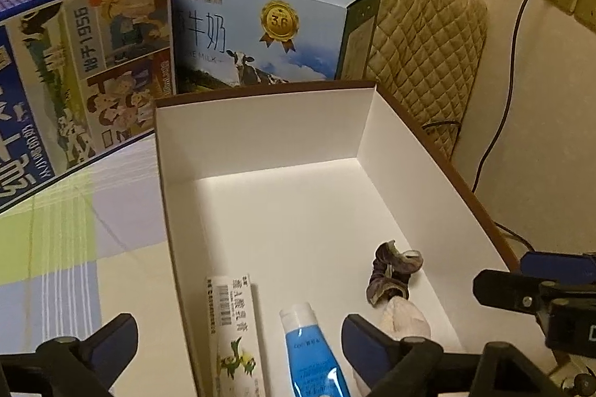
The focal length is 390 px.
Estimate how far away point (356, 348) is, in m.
0.128
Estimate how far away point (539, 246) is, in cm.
63.9
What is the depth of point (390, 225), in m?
0.416
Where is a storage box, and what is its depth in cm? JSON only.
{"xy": [266, 124], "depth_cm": 40.8}
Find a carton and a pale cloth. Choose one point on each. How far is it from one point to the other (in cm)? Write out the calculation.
Carton: pixel (237, 343), depth ≈ 30.0 cm
Pale cloth: pixel (405, 317), depth ≈ 28.8 cm
Gap in the image plane ≈ 13.5 cm
Depth gap = 30.0 − 28.8 = 1.2 cm
Straight-line distance = √(gap in the image plane² + depth gap²) = √(13.5² + 1.2²) = 13.6 cm
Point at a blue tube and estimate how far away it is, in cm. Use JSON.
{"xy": [316, 372], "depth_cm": 29.5}
